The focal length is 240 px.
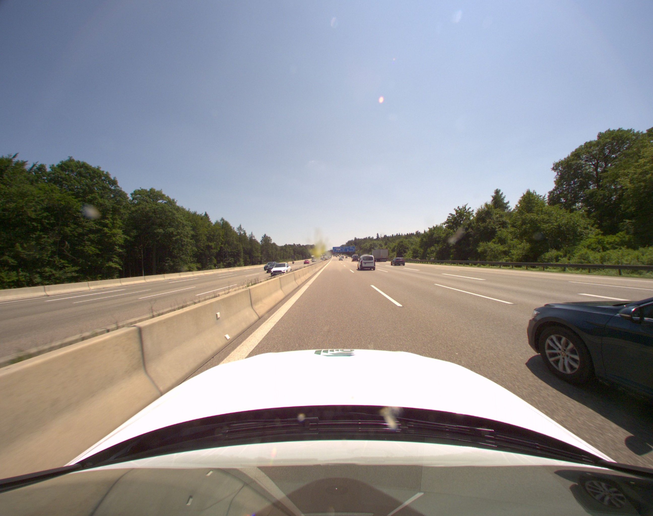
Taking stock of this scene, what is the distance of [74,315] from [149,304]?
96.4 inches

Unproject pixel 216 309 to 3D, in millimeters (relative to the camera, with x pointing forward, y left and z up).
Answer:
(4407, 2075, -937)

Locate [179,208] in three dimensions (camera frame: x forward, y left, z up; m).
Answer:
(66.16, 41.12, 12.90)

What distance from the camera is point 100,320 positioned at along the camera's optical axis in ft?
28.0

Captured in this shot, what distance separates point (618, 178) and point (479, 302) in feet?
140

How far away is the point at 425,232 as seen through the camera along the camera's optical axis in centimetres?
6773

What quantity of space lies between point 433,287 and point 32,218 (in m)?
60.4

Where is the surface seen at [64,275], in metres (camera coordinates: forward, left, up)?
(41.56, 45.37, -3.24)

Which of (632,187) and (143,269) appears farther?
(143,269)

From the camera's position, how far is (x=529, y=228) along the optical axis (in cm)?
3091

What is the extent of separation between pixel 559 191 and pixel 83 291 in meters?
70.9

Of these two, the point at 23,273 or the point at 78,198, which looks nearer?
the point at 23,273

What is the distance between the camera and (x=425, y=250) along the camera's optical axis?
223 feet

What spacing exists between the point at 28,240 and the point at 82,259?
726 centimetres

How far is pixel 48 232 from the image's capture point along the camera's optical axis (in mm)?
42453

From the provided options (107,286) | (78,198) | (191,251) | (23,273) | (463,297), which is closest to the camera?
(463,297)

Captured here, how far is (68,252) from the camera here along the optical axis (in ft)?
145

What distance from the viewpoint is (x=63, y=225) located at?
46518mm

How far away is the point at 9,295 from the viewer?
18133 mm

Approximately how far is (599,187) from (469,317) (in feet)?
162

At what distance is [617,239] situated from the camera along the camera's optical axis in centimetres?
2593

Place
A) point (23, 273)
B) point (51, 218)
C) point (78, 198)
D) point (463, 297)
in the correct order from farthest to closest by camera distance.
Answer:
point (78, 198), point (51, 218), point (23, 273), point (463, 297)

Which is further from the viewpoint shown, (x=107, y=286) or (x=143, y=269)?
(x=143, y=269)
